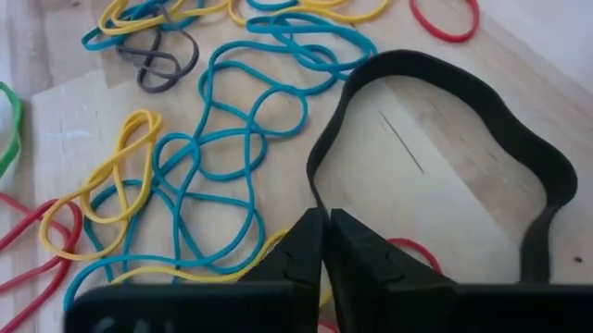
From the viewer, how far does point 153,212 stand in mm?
130

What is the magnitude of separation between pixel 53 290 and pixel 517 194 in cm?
19.0

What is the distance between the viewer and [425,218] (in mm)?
117

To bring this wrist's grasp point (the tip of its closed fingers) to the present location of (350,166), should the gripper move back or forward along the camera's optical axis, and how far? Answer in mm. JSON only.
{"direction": "forward", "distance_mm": 21}

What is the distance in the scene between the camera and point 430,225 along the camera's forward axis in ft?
0.380

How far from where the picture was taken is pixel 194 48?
0.174m

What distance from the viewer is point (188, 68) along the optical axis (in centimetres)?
16.2

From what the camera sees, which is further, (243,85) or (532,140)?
(243,85)

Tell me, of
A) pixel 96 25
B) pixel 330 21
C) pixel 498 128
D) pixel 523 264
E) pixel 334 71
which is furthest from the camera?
pixel 96 25

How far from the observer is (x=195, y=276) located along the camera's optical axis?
4.52 inches

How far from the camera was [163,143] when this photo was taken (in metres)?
0.143

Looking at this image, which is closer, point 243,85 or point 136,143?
point 136,143

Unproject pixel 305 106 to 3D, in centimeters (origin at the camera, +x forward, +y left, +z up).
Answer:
(14.4, -0.3, 3.0)

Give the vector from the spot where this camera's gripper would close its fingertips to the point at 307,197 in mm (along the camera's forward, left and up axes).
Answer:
(17, 7, 7)

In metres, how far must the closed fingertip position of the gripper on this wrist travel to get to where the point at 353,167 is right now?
0.031

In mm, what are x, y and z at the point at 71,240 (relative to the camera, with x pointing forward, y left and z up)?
(126, 97, -30)

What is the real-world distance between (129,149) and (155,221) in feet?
0.120

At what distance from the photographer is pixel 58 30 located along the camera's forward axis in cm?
19.7

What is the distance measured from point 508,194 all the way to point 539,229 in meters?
0.016

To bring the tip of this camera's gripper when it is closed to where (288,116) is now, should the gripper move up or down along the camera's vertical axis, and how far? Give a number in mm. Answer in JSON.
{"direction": "up", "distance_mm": 45}

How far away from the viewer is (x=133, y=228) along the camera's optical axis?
12.8cm

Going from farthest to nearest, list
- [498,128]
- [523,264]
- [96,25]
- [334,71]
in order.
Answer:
[96,25]
[334,71]
[498,128]
[523,264]

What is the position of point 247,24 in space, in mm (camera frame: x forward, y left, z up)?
(167, 29, 81)

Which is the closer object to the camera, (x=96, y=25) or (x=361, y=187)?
(x=361, y=187)

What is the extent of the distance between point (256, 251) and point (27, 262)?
101 mm

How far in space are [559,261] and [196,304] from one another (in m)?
0.127

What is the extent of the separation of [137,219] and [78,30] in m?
0.151
